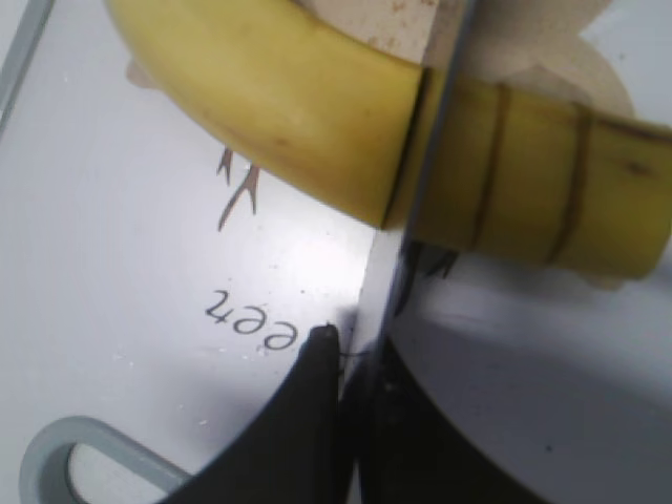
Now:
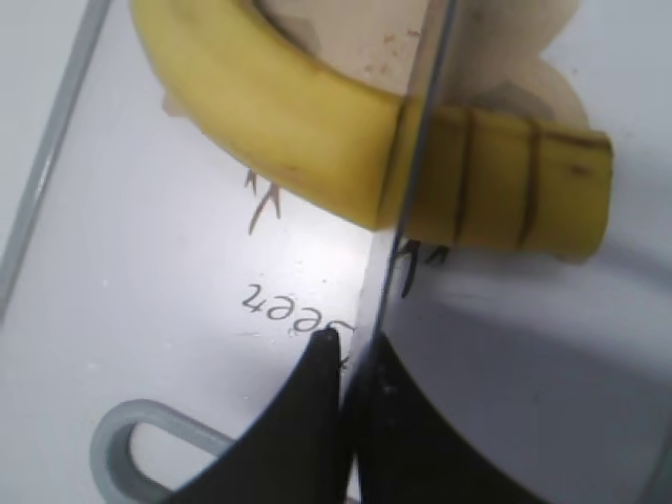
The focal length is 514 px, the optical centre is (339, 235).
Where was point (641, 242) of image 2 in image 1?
out of view
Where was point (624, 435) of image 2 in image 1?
out of view
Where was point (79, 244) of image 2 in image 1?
out of view
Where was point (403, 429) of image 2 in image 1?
on the gripper
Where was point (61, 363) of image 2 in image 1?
out of view
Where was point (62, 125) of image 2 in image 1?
out of view
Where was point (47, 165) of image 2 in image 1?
out of view
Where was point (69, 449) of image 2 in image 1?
out of view
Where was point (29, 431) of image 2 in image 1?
out of view
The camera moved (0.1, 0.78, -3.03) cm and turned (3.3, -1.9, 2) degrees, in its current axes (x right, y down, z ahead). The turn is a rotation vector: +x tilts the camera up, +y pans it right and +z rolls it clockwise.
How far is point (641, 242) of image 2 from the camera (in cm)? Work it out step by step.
Same point in image 1: out of view, so can't triangulate
Estimated depth ≈ 14.7 cm
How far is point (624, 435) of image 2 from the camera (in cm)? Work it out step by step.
Same point in image 1: out of view, so can't triangulate
Estimated depth ≈ 14.8 cm
